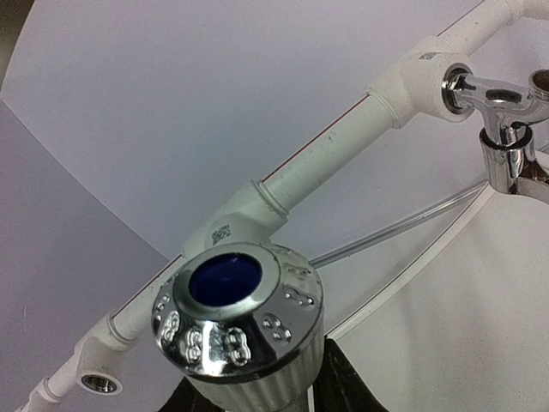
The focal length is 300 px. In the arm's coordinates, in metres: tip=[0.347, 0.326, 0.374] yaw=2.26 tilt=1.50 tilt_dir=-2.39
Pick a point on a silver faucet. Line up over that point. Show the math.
Silver faucet: at (236, 322)
Where the gripper would land: below the picture
Offset right in the picture ~ 0.021 m
Offset up in the picture ~ -0.017 m (measured parallel to the ground, though from here the point appears above the landing spot)
Picture right, in the arm's axes = (cos(yaw), sin(yaw)) = (cos(2.26), sin(2.26)) = (-0.636, 0.772)
Picture up, in the arm's axes = (-sin(yaw), cos(yaw)) = (-0.772, -0.636)
Move = offset right * picture right + offset up * picture up = 0.021 * (-0.636, 0.772) + (-0.017) * (-0.772, -0.636) = (0.000, 0.027) m
Goal = tip + move = (0.347, 0.326) + (0.000, 0.027) = (0.347, 0.353) m
Length of the move = sqrt(0.000**2 + 0.027**2) = 0.027 m
Lined up before moving (within 0.02 m)? 0.027 >= 0.02, so no
